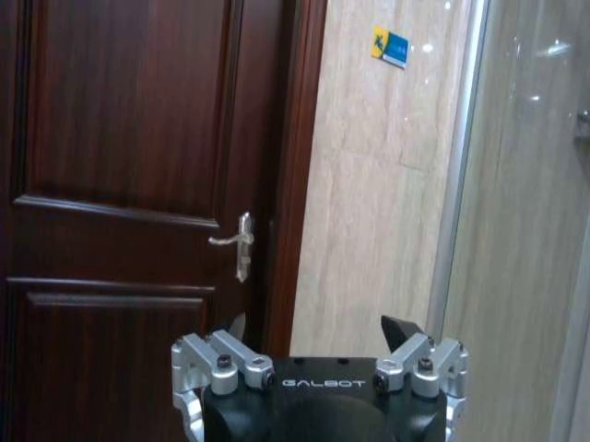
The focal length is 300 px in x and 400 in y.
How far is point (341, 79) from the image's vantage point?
82.1 cm

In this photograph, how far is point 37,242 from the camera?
68.3 centimetres

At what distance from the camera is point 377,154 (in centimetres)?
87.8

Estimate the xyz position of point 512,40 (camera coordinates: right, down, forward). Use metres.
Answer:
(0.723, -0.456, 1.011)

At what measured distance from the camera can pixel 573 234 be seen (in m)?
1.266

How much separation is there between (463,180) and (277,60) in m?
0.641

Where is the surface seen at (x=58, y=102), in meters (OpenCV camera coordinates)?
(-0.547, -0.202, 0.683)

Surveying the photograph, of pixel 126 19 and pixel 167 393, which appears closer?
pixel 126 19

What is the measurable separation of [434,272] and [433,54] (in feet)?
1.699

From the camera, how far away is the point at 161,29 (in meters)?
0.744

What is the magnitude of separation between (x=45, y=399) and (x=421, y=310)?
105.1 cm

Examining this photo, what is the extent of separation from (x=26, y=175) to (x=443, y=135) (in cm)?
112.7

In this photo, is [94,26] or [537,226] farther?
[537,226]

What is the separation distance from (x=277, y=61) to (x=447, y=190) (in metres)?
0.619

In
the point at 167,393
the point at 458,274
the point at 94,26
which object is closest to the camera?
the point at 94,26

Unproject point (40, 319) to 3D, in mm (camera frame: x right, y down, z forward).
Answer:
(-602, 173, 695)

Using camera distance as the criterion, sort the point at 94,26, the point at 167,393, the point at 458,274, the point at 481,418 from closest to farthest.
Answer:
1. the point at 94,26
2. the point at 167,393
3. the point at 458,274
4. the point at 481,418

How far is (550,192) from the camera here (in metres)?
1.168

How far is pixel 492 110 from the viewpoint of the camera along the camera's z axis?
3.249 ft

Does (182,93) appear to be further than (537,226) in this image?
No

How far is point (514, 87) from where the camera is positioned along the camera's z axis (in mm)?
1043

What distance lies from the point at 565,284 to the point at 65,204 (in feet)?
5.898

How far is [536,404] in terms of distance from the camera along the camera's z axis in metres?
1.264
